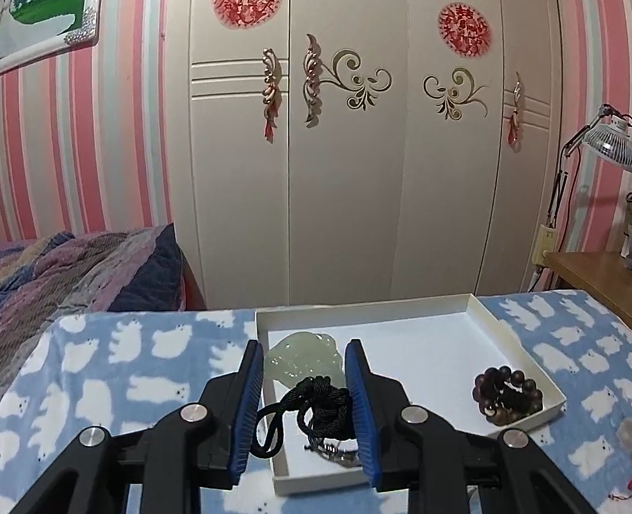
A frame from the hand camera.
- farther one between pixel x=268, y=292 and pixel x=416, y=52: Pixel x=268, y=292
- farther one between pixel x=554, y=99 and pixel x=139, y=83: Pixel x=139, y=83
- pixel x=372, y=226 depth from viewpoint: 121.3 centimetres
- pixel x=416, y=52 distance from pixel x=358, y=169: 47.7 centimetres
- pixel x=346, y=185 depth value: 113.7 centimetres
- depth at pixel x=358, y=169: 112.1 centimetres
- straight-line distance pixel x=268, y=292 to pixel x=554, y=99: 149.3 centimetres
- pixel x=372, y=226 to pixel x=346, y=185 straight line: 18.4 centimetres
